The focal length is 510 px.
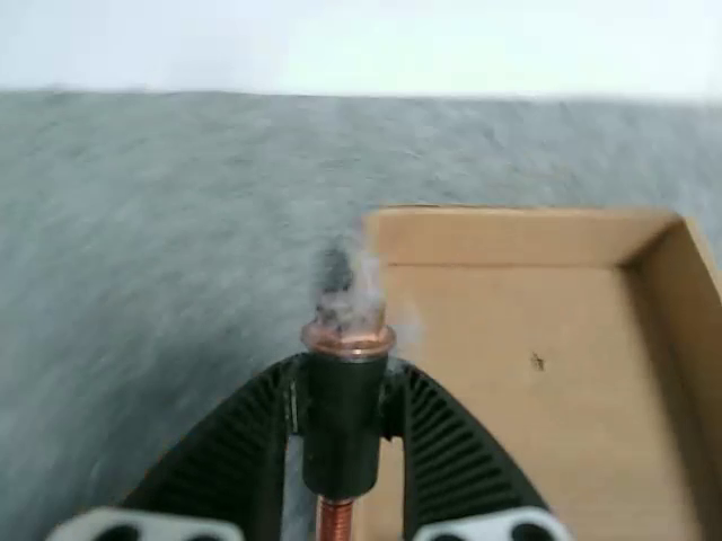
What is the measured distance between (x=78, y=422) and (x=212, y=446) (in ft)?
0.576

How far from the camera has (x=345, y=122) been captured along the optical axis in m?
0.351

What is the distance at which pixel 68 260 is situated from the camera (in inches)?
11.11

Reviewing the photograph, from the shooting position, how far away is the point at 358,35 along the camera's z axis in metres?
0.337

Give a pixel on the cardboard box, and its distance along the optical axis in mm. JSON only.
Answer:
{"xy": [530, 327], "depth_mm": 250}

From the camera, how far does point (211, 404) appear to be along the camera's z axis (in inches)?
9.11

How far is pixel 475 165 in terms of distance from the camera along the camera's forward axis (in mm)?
324

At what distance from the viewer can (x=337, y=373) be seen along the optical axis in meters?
0.112

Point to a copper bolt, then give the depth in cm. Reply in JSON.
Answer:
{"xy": [346, 336], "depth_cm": 11.3}

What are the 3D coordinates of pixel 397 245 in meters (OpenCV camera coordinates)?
(0.012, -0.013, 0.259)

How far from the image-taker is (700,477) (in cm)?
20.7

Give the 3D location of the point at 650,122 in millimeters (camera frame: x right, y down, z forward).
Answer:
(188, -102, 349)

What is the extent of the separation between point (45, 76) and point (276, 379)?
0.377 metres

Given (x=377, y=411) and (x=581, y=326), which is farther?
(x=581, y=326)

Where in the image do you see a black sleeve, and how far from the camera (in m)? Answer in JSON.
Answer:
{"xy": [342, 422], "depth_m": 0.116}

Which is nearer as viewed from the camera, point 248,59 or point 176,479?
point 176,479

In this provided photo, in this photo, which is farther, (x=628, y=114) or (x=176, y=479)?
(x=628, y=114)

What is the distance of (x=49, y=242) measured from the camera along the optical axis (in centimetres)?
29.1

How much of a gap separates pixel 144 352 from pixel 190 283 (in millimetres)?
42

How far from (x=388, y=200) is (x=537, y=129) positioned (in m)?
0.121
